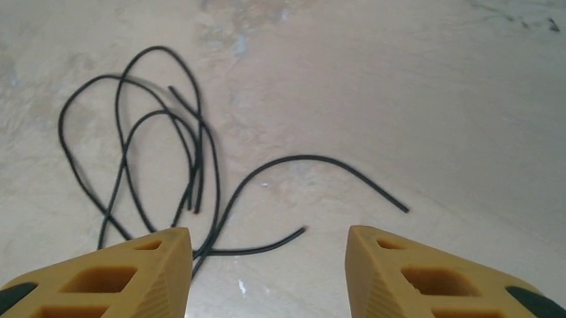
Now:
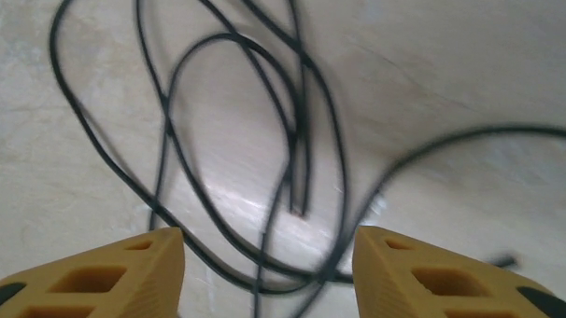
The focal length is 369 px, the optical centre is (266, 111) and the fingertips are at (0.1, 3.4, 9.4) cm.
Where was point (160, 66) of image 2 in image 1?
[124, 128]
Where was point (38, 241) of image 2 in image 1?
[18, 251]
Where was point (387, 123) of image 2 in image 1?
[242, 158]
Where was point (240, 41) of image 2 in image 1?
[170, 114]
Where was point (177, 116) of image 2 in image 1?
[130, 157]
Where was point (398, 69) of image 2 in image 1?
[249, 129]
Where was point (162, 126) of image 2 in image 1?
[120, 164]
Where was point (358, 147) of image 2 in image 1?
[226, 172]
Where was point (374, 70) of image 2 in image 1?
[237, 130]
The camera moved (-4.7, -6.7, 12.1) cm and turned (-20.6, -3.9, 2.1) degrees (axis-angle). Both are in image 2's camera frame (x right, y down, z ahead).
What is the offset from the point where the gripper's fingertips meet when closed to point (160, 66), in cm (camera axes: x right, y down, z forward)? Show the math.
Match in image 1: (124, 128)
Lens distortion: small
Corrected for the turn = (124, 128) rotated by (20.6, 3.9, -2.1) degrees = (145, -2)
Parallax in y = -2 - 66 = -68 px
Pixels from centre = -2 - 111 = -113 px
Depth = (focal length * move down - pixels from centre * move ahead) / parallax = (369 * (-6.7) - (-113) * 12.1) / (-68) = (-2472.3 - (-1367.3)) / (-68) = -1105 / (-68) = 16.2 cm
Right of the camera = (x - centre x) * depth / focal length = (160 - 266) * 16.2 / 369 = -4.7 cm
Down from the camera = (y - centre y) * depth / focal length = (66 - 111) * 16.2 / 369 = -2.0 cm
Offset = (right, down, depth) - fingertips = (-4.7, -2.0, 16.2) - (0.1, 3.4, 9.4) = (-4.8, -5.4, 6.8) cm
Is that point where the fingertips would close? no
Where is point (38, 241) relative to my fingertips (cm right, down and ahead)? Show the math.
Match in image 1: (18, 251)
Lens distortion: small
Corrected for the turn = (18, 251) rotated by (20.6, 3.9, -2.1) degrees = (70, 117)
Parallax in y = 117 - 241 = -124 px
Pixels from centre = 117 - 111 = 6 px
Depth = (focal length * move down - pixels from centre * move ahead) / parallax = (369 * (-6.7) - 6 * 12.1) / (-124) = (-2472.3 - 72.6) / (-124) = -2544.9 / (-124) = 20.5 cm
Right of the camera ≈ -12.8 cm
Down from the camera ≈ 7.3 cm
Offset = (right, down, depth) - fingertips = (-12.8, 7.3, 20.5) - (0.1, 3.4, 9.4) = (-12.9, 3.9, 11.1) cm
Is that point where the fingertips would close? no
